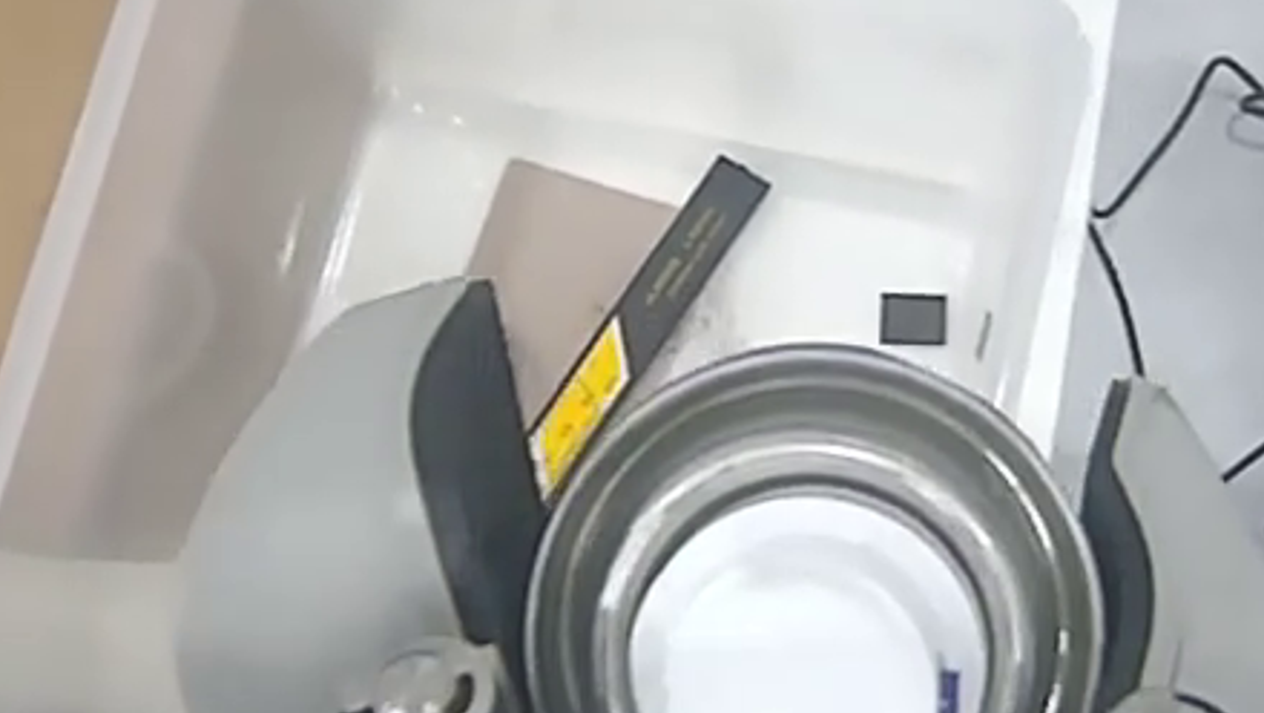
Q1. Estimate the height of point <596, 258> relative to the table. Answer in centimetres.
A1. approx. 0.0 cm

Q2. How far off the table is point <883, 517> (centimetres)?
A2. approx. 23.7 cm

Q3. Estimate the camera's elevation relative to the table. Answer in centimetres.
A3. approx. 34.5 cm

